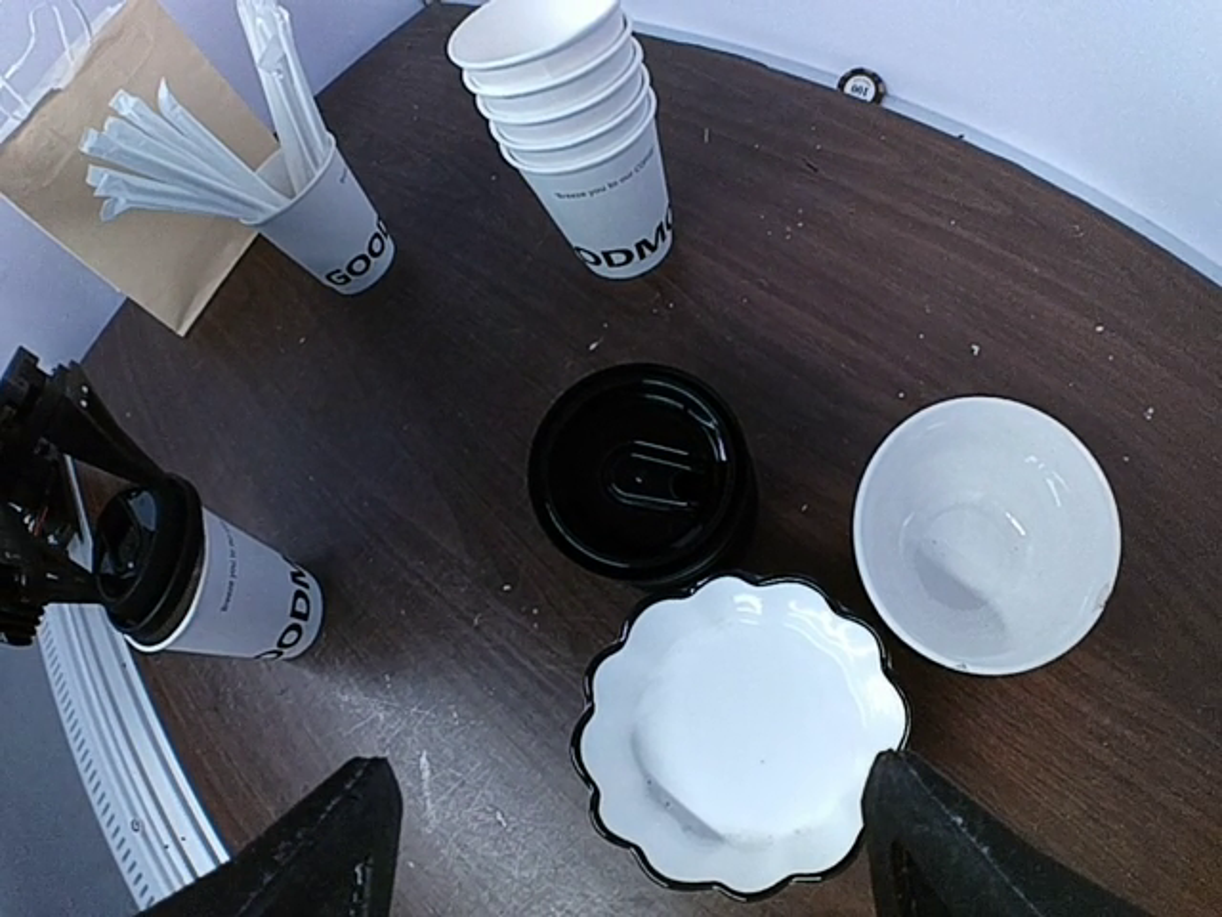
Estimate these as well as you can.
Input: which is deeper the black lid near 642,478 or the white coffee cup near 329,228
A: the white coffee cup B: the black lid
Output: A
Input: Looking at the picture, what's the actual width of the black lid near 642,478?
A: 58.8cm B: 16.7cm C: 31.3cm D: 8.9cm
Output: D
